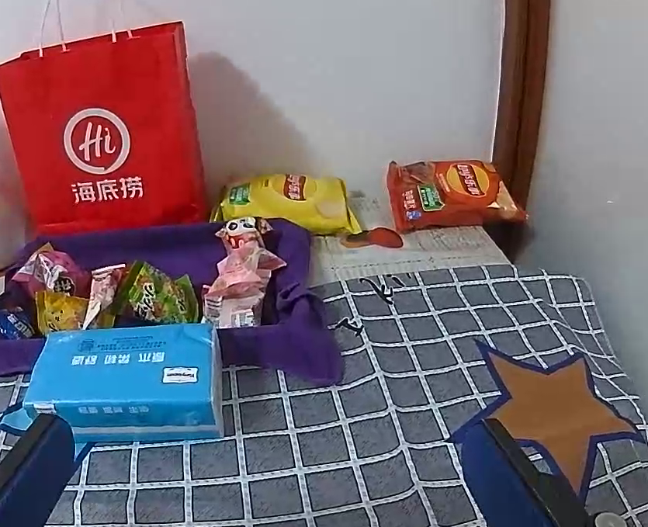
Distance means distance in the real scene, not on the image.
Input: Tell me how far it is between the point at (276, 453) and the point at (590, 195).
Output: 50.5 centimeters.
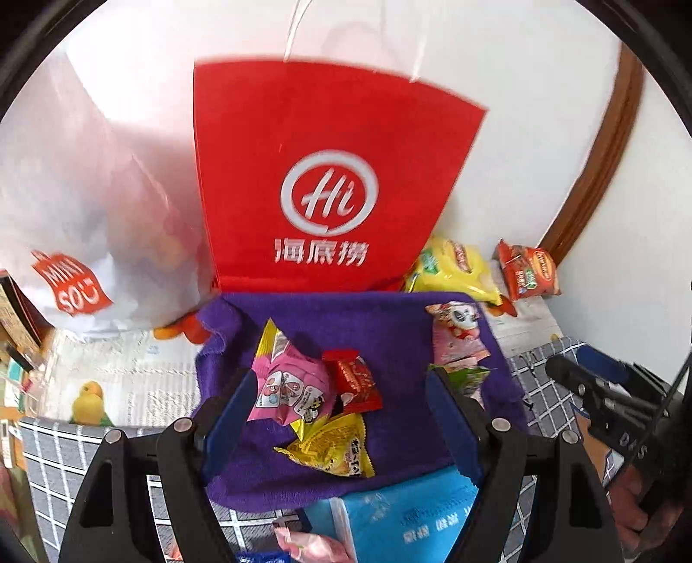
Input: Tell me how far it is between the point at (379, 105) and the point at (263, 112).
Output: 8.4 centimeters.
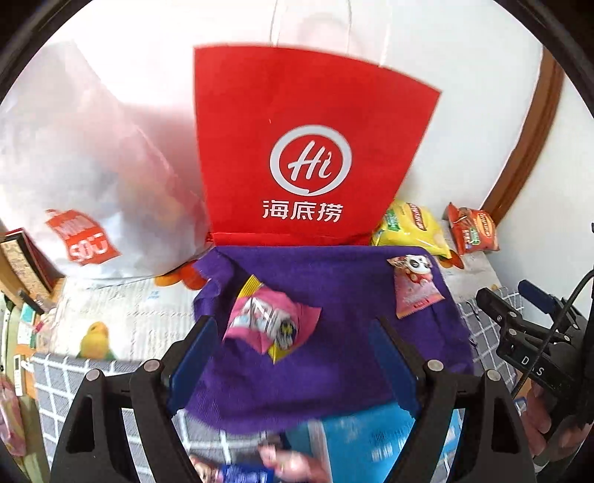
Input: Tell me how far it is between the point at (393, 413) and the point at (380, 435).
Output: 2.5 centimeters.
